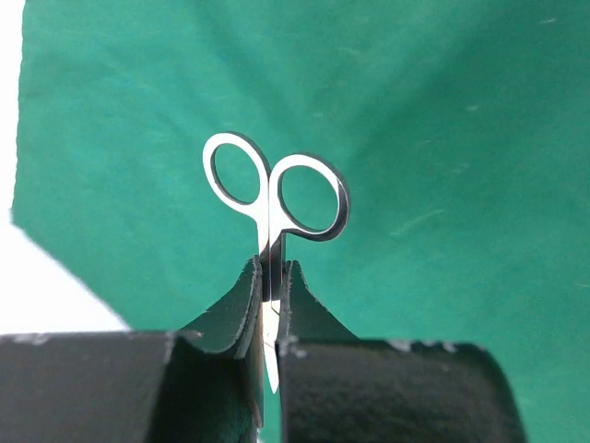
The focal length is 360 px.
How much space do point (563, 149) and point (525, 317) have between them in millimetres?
104

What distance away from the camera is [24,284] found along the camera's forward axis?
1.352 ft

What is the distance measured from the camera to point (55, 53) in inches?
10.26

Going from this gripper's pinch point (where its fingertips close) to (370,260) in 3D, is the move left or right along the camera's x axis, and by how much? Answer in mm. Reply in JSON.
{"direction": "right", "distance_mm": 56}

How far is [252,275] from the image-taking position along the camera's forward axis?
0.120m

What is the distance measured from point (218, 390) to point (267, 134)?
0.190 m

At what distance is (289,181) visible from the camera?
23.4cm

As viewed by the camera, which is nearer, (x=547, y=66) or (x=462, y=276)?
(x=547, y=66)

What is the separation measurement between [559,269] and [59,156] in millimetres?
384

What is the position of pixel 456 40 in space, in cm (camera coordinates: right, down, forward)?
(7.3, -8.2, 15.9)

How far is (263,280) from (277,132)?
126 mm

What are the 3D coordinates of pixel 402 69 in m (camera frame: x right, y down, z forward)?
(0.053, -0.075, 0.174)

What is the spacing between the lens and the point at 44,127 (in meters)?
0.309

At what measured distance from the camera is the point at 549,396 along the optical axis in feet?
0.775

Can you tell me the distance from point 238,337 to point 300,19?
166mm

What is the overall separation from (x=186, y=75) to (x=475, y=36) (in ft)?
0.528

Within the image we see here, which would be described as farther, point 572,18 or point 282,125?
point 282,125

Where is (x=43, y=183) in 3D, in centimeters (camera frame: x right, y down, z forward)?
(-24.6, -4.2, 35.4)

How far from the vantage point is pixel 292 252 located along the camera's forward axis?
26.4 cm

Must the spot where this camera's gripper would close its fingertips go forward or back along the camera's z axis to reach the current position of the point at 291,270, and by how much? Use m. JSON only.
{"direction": "back", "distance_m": 0.022}

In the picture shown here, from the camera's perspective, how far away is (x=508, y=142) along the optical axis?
0.562 feet

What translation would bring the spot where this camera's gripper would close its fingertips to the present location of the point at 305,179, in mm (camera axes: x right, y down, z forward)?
(13, -46, 79)

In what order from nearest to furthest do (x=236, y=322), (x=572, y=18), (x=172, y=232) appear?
(x=236, y=322) < (x=572, y=18) < (x=172, y=232)

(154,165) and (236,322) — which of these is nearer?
(236,322)

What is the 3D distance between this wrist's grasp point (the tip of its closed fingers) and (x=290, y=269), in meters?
0.021

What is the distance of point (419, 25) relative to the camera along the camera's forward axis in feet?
0.530

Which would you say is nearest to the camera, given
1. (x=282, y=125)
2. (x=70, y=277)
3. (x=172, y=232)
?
(x=282, y=125)
